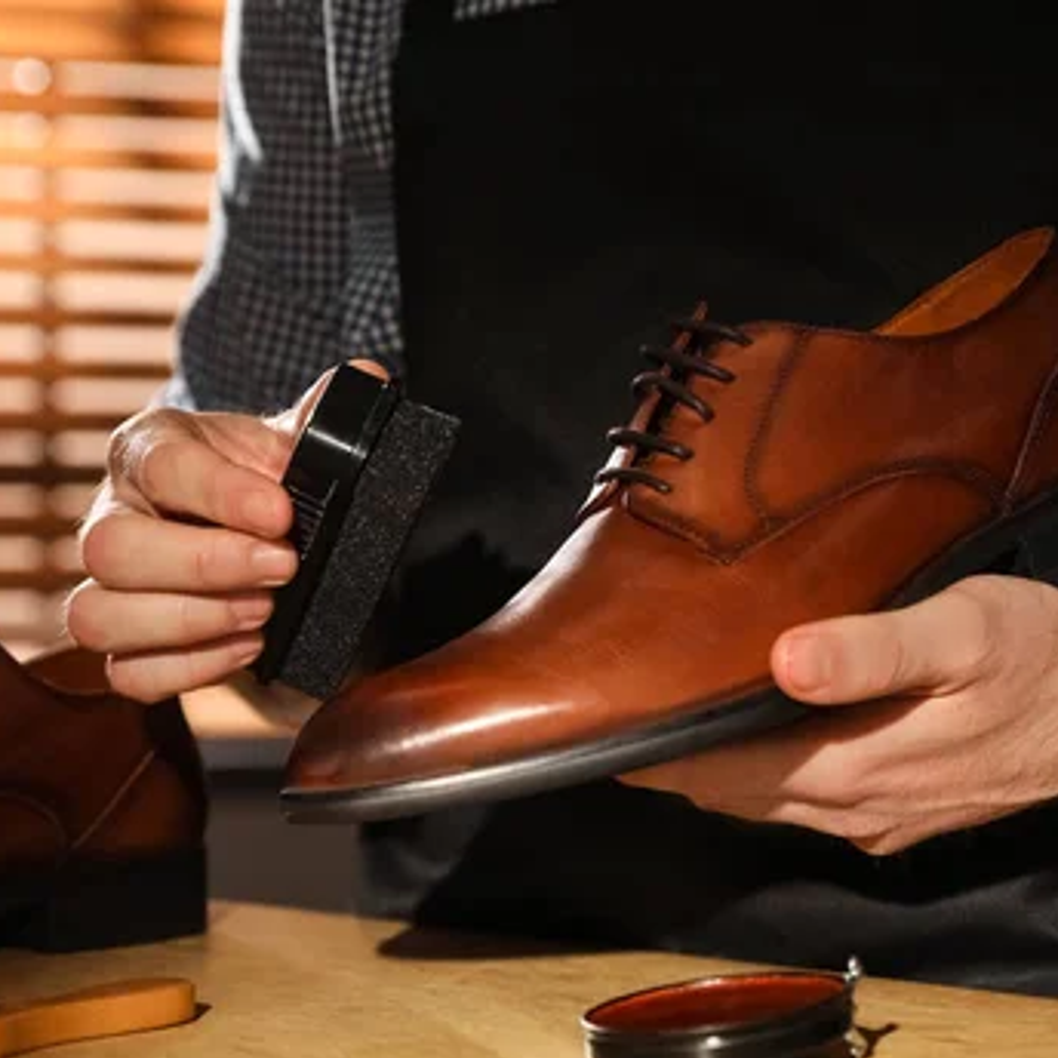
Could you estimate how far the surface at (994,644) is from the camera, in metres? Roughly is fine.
It's roughly 0.92 metres from the lens.
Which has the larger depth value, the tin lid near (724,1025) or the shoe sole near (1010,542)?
The shoe sole, I'd say.
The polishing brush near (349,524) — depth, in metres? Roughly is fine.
Estimated at 0.98 metres.
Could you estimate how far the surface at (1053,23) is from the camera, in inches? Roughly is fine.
44 inches, roughly.
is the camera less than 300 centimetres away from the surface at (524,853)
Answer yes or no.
Yes.
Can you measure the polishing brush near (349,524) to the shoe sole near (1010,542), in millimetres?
approx 205 millimetres
